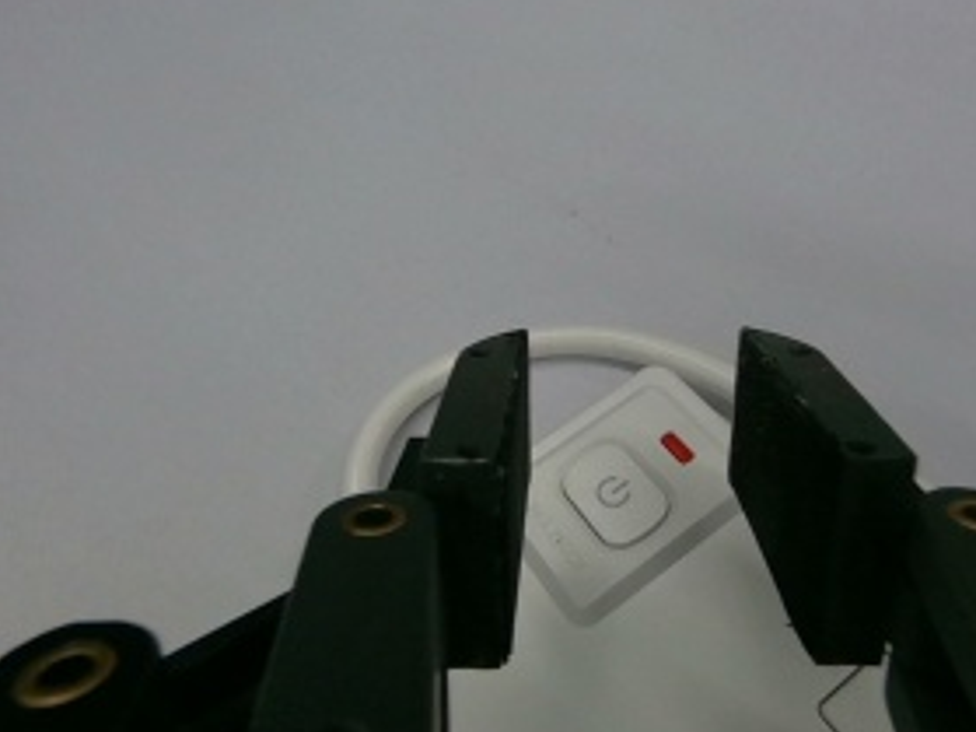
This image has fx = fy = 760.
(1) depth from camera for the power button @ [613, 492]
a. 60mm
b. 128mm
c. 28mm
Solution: b
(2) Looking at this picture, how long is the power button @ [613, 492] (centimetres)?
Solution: 1.8cm.
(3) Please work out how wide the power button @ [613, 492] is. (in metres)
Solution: 0.013m.
